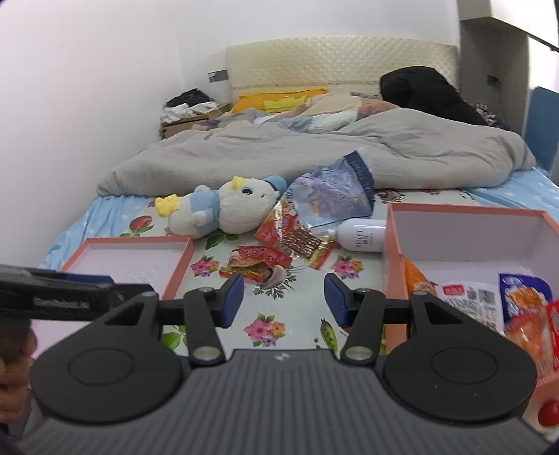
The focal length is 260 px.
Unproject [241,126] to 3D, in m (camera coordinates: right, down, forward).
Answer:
(-0.162, -0.338, 0.926)

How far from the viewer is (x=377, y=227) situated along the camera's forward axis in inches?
16.58

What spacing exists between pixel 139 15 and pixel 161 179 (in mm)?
1552

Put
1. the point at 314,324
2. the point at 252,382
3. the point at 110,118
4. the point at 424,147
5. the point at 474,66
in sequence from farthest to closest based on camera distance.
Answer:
the point at 474,66, the point at 110,118, the point at 424,147, the point at 314,324, the point at 252,382

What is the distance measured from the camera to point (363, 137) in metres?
0.819

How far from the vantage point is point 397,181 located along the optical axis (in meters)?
0.598

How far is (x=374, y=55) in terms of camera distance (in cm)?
153.0

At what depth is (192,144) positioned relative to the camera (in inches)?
30.73

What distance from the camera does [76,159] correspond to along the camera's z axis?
985 mm

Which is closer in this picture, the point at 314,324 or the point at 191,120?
the point at 314,324

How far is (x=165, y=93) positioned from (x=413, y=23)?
1.998 metres

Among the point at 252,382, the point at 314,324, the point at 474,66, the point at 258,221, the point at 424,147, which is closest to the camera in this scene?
the point at 252,382

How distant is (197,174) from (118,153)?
3.422 feet

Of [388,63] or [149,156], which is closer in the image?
[149,156]

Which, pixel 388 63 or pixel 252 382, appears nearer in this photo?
pixel 252 382

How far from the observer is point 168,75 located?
1718 millimetres

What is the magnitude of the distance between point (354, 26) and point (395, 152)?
1438 millimetres

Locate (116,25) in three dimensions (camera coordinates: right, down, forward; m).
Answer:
(-1.053, -1.191, 1.021)

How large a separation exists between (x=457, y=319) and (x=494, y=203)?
2.217ft

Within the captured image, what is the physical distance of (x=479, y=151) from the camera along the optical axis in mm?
603

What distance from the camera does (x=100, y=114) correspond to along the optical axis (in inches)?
43.51

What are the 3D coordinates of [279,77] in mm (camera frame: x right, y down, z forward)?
(-36, -1019, 1722)

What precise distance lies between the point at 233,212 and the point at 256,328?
22.3 cm
